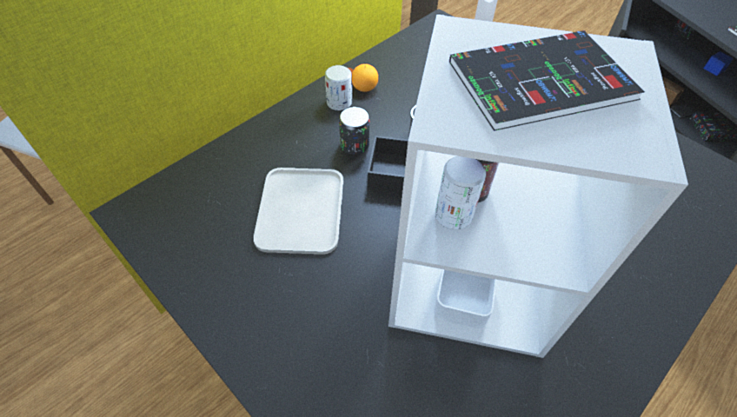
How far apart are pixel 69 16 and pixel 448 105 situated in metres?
0.94

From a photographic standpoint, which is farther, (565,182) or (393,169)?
(393,169)

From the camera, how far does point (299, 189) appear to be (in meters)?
1.24

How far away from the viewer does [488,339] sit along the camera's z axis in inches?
39.20

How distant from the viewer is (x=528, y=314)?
103.0cm

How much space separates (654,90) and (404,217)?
0.38 meters

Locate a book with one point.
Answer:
[542,79]

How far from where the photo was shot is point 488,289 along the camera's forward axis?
106.1 cm

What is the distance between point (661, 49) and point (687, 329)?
1299mm

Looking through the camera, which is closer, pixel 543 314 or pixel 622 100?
pixel 622 100

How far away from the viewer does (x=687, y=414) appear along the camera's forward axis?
5.734ft

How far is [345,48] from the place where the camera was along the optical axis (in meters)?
1.82

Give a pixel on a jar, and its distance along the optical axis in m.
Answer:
(354, 130), 1.250 m

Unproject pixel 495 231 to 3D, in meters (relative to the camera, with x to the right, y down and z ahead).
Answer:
(0.219, 0.040, 0.832)

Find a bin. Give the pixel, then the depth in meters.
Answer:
(465, 298), 1.048 meters

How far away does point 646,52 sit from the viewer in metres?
0.70

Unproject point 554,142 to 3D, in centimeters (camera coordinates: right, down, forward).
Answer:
(22.6, -8.1, 58.7)

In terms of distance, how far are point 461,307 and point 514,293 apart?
12.5 cm

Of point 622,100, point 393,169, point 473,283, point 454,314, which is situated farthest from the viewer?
point 393,169

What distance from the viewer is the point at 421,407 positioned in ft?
3.03

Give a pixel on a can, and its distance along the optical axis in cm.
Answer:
(338,88), 135.9 cm
